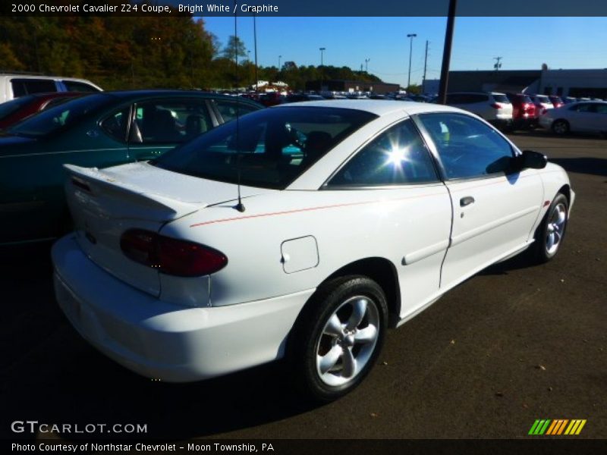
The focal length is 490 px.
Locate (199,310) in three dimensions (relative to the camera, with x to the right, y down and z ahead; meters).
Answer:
(-0.43, 0.34, 2.00)

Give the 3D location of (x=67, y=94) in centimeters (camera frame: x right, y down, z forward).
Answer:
(-327, -184, 673)

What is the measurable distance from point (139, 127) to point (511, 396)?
375 cm

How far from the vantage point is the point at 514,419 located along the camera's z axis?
245 centimetres

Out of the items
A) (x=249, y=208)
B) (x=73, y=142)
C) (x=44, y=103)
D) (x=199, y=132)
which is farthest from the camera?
(x=44, y=103)

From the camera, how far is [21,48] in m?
34.6

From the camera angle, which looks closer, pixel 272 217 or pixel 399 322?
pixel 272 217

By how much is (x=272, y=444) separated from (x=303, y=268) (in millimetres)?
834

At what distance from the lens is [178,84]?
2539 cm

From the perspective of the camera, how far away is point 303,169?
8.25 feet

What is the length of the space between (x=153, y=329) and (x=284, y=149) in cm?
134

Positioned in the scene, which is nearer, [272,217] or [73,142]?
[272,217]

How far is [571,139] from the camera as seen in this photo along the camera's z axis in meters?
19.8

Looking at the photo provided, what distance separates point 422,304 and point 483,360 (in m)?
0.52

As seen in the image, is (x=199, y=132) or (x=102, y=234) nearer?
(x=102, y=234)

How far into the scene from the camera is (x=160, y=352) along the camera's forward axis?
1984 mm

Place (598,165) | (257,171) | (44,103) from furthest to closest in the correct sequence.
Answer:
(598,165) > (44,103) > (257,171)

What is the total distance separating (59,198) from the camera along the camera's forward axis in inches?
148

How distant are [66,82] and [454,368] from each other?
998cm

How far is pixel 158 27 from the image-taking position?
33.4ft

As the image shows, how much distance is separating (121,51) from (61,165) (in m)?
29.5

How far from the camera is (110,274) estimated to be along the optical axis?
7.69ft

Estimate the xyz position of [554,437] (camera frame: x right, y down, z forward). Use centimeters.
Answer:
(121, 101, 235)
